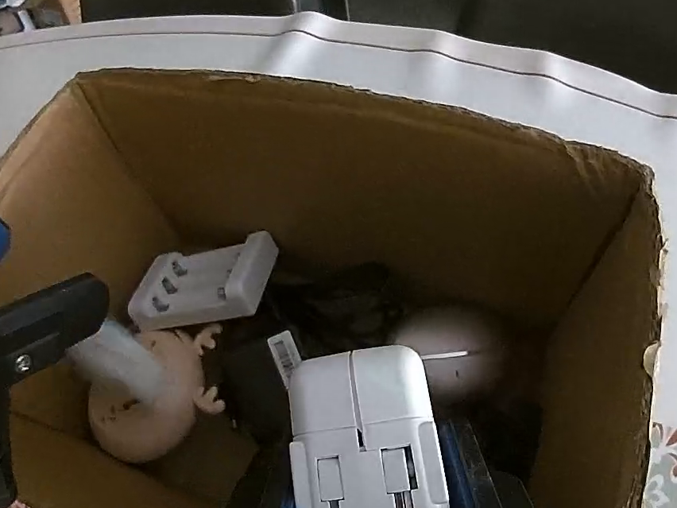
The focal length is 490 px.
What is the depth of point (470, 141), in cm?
14.3
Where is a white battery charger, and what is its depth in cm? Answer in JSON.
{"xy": [206, 282], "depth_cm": 23.6}
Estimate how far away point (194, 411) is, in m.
0.222
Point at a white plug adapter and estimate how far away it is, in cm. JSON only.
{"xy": [355, 396], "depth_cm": 9.4}
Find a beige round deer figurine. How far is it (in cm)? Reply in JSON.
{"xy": [139, 420], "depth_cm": 20.8}
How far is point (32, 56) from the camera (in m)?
0.462
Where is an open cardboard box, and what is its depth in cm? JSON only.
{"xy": [608, 252], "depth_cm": 15.9}
